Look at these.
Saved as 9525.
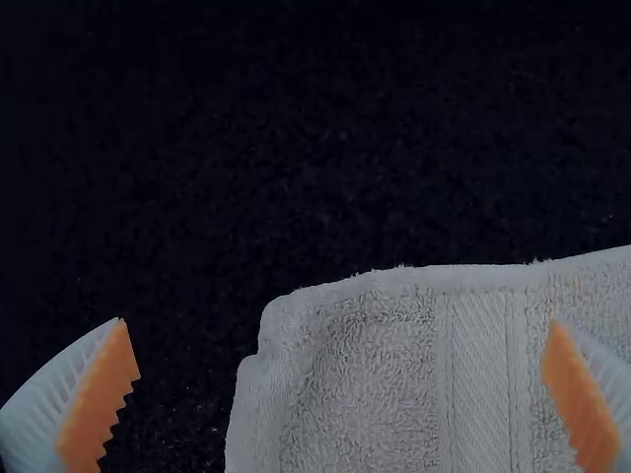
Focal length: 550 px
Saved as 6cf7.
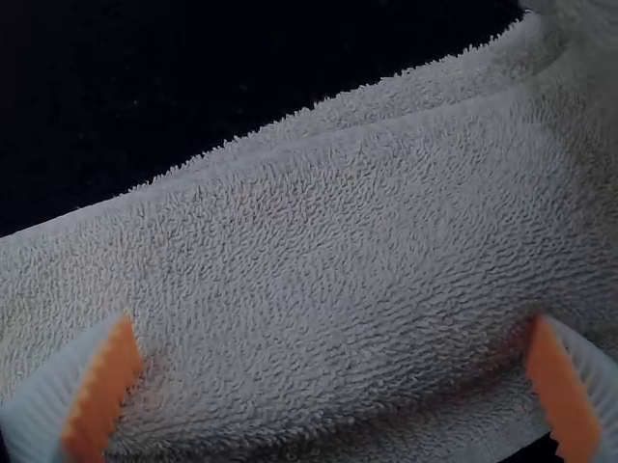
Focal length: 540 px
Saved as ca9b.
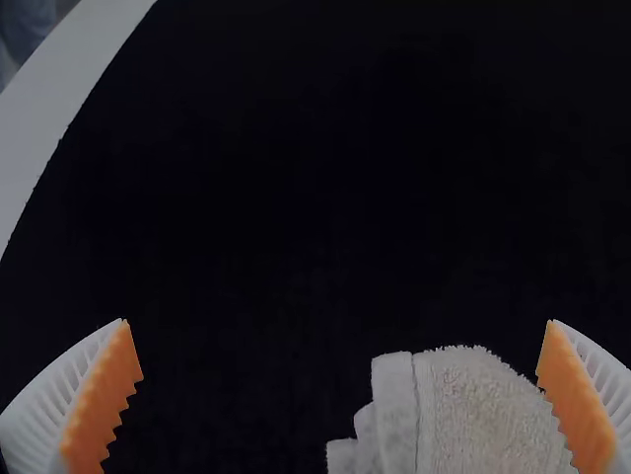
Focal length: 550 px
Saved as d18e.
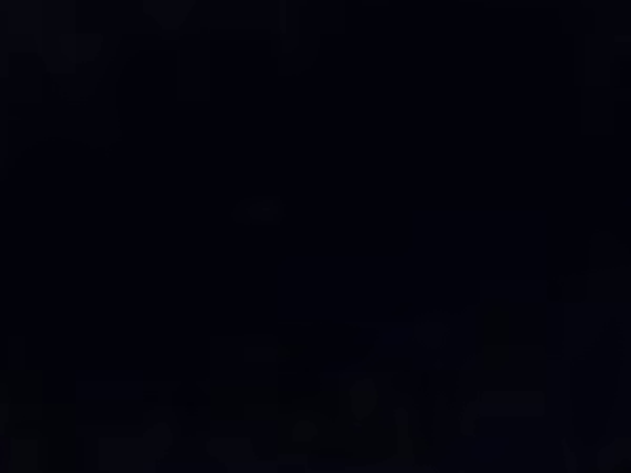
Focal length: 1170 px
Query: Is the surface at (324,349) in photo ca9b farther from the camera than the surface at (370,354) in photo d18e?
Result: no
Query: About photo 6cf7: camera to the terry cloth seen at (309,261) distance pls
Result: 0.13 meters
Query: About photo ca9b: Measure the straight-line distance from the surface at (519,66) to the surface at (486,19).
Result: 0.10 meters
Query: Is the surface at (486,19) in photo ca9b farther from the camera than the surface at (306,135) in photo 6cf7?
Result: yes
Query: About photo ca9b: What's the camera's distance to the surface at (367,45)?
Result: 0.46 meters
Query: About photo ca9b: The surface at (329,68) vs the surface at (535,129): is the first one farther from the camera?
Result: yes
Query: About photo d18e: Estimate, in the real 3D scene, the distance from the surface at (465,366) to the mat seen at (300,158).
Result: 0.13 meters
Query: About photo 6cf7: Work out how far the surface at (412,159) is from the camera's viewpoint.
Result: 0.15 meters
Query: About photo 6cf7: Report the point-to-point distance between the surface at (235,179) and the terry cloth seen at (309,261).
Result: 0.03 meters
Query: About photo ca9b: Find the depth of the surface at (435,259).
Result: 0.30 meters
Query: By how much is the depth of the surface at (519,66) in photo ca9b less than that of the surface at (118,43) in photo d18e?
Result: 0.13 meters
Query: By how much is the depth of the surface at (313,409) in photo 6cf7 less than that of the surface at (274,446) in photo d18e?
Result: 0.26 meters
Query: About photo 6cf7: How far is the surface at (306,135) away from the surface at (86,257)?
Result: 0.07 meters
